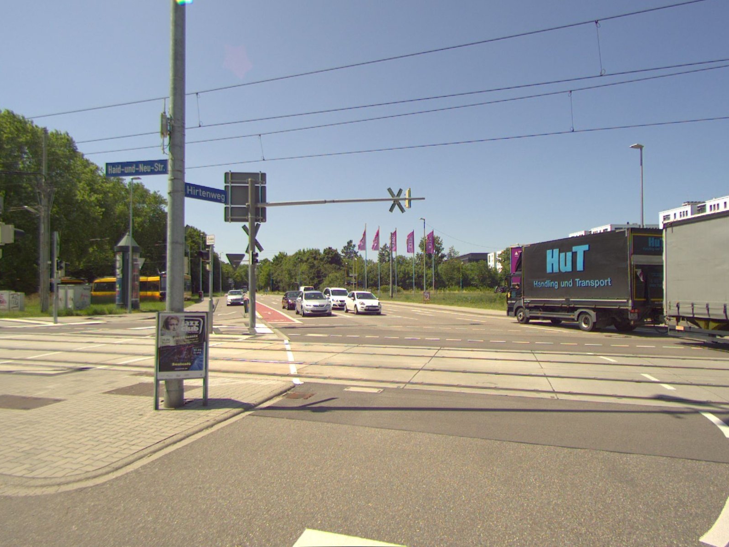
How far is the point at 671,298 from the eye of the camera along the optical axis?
14007 mm

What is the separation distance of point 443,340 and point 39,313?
76.7 ft

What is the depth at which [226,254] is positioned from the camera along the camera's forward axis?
19.5 meters

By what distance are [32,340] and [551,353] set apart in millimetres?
15305

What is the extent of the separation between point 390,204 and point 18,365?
15.6 metres

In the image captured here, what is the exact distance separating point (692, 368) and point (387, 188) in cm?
1471

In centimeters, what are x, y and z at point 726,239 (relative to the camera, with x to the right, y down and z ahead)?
(953, -87, 1198)

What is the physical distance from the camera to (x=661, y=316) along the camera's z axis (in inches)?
643

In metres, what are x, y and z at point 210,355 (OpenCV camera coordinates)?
(-3.74, 1.92, 10.78)

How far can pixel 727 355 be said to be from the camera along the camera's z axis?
10.9m

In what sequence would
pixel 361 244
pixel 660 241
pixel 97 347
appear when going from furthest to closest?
pixel 361 244 > pixel 660 241 > pixel 97 347

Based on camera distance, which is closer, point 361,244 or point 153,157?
point 153,157

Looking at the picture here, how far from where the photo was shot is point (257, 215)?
1964 centimetres

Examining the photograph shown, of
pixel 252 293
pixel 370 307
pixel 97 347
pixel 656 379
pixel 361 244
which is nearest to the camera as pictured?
pixel 656 379

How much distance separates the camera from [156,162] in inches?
242

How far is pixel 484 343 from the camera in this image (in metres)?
13.1

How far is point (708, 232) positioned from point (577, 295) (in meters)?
6.21

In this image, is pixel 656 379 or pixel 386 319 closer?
pixel 656 379

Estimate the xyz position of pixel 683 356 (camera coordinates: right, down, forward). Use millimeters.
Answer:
(7434, 1867, 10564)

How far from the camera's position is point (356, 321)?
20025 millimetres

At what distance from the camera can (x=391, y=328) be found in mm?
16969

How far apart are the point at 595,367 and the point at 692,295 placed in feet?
19.9

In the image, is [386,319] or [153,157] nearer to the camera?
[153,157]
